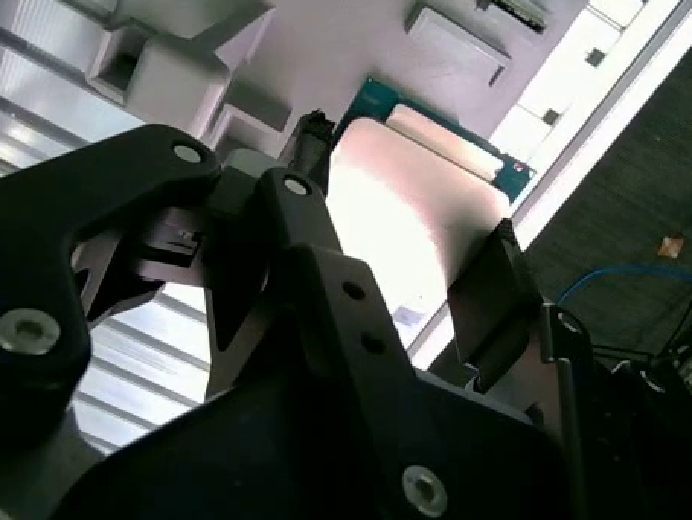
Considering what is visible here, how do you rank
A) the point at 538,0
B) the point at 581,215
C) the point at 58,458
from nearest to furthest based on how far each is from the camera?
the point at 58,458, the point at 538,0, the point at 581,215

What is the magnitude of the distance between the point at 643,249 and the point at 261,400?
1403 millimetres

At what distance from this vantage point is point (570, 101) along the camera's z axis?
0.343 meters

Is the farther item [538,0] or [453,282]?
[538,0]

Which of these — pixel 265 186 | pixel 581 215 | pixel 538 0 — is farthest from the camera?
pixel 581 215

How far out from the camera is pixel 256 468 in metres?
0.068

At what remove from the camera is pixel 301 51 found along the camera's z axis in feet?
1.077

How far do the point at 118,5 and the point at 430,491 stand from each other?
332 mm

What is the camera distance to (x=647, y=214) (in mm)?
1271

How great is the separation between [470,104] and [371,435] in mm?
300

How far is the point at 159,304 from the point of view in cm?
42.4

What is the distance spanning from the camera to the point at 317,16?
1.046 feet

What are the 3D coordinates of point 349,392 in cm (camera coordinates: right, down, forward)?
(0.0, 1.6, 7.3)

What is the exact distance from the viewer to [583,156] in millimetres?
357

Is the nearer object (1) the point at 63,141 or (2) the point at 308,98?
(2) the point at 308,98

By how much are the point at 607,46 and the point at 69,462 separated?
0.345 meters

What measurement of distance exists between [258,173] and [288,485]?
0.072 metres

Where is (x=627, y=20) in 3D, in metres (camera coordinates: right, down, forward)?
(0.153, -0.130, 0.320)

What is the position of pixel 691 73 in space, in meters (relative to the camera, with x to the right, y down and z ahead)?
(0.654, -0.352, 1.118)

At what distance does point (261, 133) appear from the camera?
1.153 ft

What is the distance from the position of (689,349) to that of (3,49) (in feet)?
4.429

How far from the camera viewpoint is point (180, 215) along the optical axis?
0.107 m

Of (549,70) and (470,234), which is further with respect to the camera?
(549,70)
